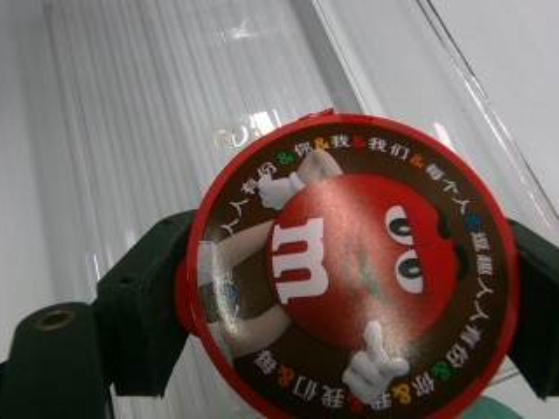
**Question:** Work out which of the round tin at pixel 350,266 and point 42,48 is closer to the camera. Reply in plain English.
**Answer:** The round tin at pixel 350,266 is closer.

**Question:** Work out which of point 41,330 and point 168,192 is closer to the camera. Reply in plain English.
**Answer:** Point 41,330 is closer.

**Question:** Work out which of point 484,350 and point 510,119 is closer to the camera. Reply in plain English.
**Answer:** Point 484,350 is closer.

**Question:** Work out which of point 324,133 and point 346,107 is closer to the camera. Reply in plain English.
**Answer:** Point 324,133 is closer.

